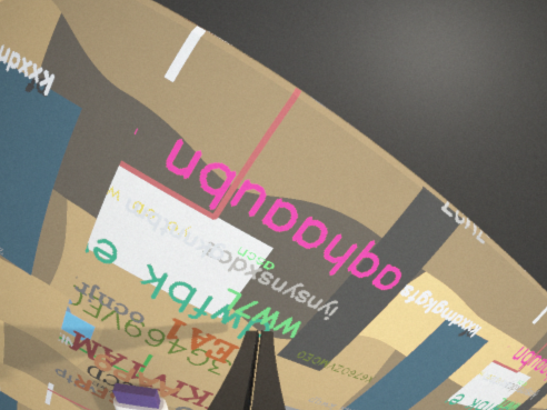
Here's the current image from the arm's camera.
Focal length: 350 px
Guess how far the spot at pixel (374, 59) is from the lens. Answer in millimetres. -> I'd estimate 859 millimetres.
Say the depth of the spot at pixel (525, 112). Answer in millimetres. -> 913 millimetres from the camera.
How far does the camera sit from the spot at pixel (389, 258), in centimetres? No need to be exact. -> Approximately 12 centimetres.
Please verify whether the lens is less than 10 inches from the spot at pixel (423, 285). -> yes
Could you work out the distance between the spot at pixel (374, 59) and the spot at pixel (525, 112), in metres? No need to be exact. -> About 0.57 metres apart.
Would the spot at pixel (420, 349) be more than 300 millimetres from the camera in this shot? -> no
